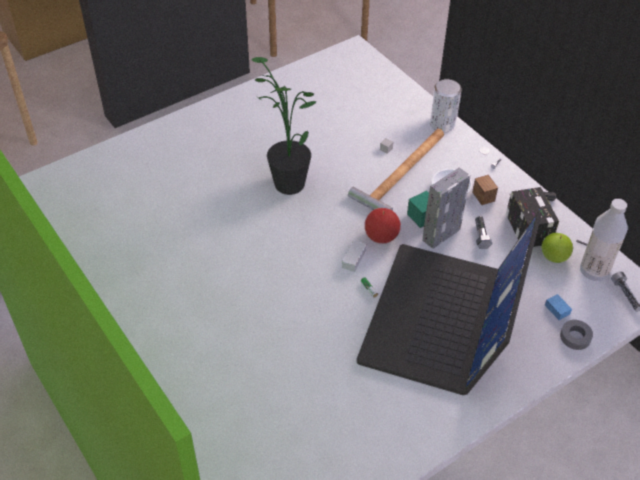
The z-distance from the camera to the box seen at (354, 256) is 194 centimeters.
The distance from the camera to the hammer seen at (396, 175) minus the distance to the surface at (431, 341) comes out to 30 centimeters.
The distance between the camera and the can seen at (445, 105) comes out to 218 centimeters.
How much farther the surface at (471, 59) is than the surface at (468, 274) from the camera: 79 centimeters.
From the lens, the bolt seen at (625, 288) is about 189 centimeters away.
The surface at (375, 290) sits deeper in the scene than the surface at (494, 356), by 28 centimeters.
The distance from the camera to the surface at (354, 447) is 166 centimeters.
